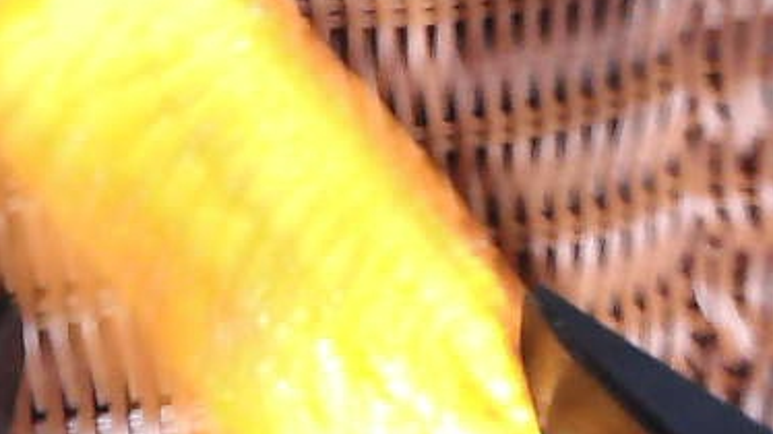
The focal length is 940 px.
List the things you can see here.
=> a yellow-orange object, a woven surface, dark gripper parts
How much space is there between your fingertips and the point located at x=242, y=257, in m?
=> 0.010
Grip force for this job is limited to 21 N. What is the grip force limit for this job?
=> 21 N
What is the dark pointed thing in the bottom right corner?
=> It looks like a finger of the gripper.
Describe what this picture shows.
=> A blurry close-up shows a bright yellow-orange object in front of a brown woven surface, with a dark gripper finger at the edge.
